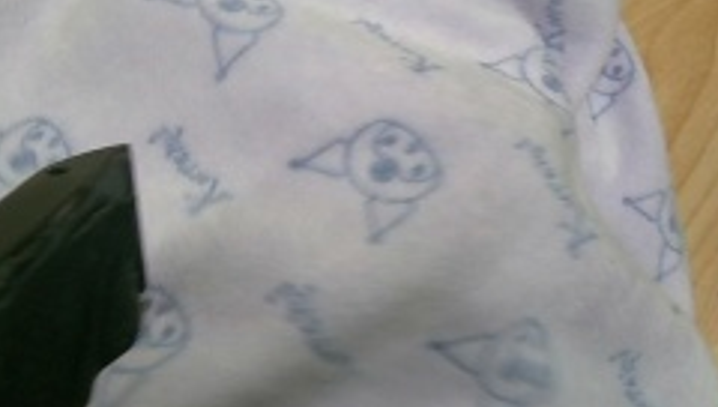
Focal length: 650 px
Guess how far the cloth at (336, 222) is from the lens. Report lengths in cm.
Somewhere near 13.1 centimeters.
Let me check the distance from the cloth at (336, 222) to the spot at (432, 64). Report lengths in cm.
About 4.4 centimeters.
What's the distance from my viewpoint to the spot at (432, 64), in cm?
Roughly 14.7 centimeters from the viewpoint.
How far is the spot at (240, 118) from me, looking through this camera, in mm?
Depth: 140 millimeters.
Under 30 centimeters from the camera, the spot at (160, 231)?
Yes.
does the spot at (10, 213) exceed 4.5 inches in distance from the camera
No.
